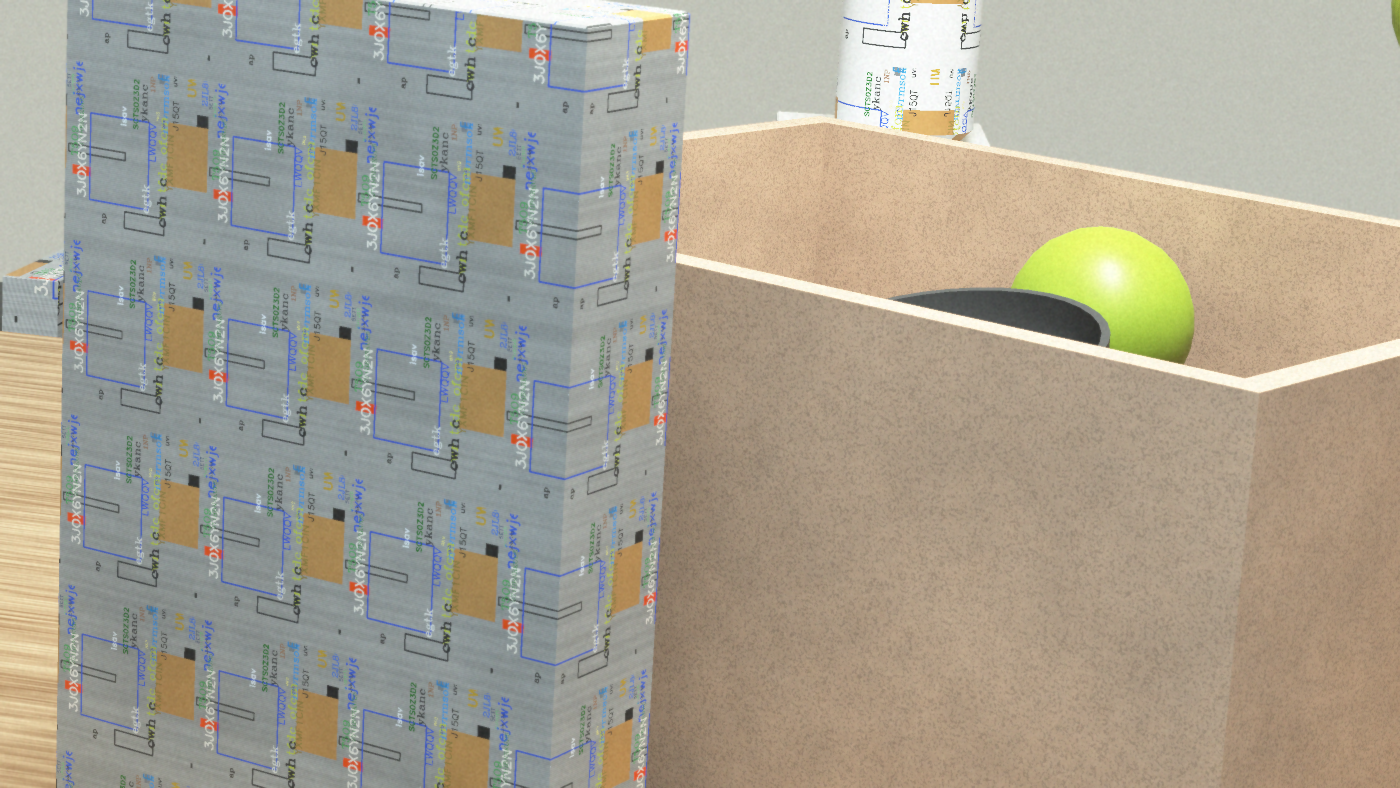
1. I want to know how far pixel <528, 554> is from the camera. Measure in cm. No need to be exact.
~100 centimeters
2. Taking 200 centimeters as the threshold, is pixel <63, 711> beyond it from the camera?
no
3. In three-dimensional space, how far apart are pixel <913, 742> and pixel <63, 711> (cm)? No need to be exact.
~29 centimeters
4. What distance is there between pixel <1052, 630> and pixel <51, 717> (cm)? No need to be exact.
~45 centimeters
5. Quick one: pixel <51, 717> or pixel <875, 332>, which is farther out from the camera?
pixel <51, 717>
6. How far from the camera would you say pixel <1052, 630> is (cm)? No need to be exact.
~102 centimeters
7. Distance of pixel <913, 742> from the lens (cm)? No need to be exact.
~106 centimeters
